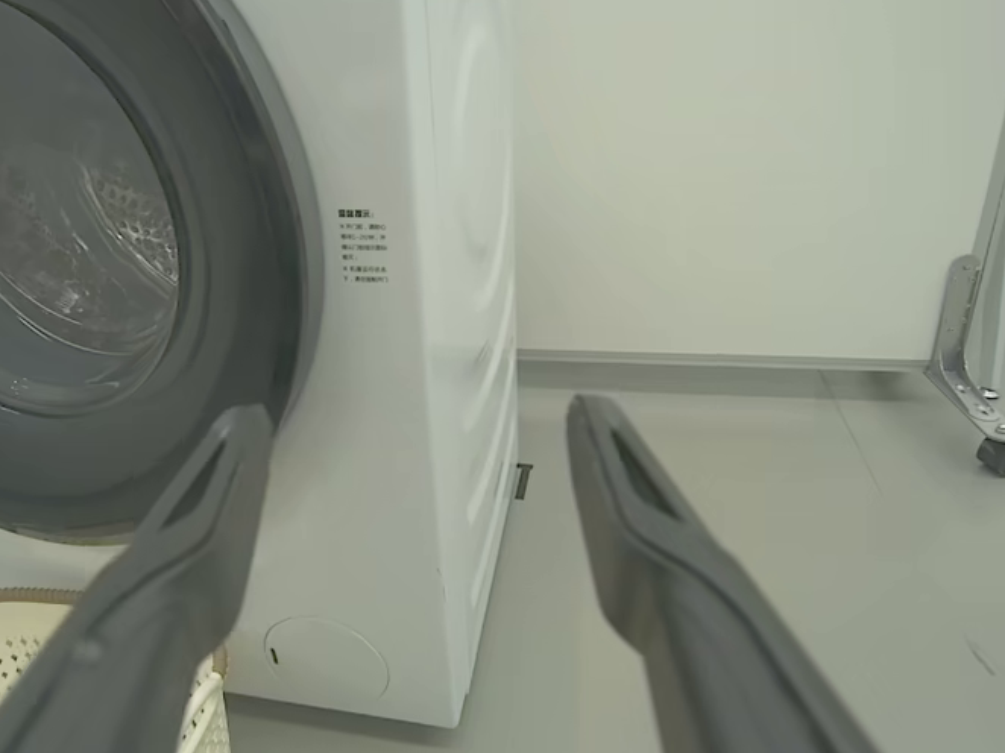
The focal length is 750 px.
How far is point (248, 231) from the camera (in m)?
0.439
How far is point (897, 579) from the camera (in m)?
0.799
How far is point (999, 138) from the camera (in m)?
0.983
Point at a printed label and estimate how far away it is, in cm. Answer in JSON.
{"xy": [360, 231], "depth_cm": 45.8}
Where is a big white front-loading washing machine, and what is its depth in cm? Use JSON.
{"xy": [70, 26], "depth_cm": 43.0}
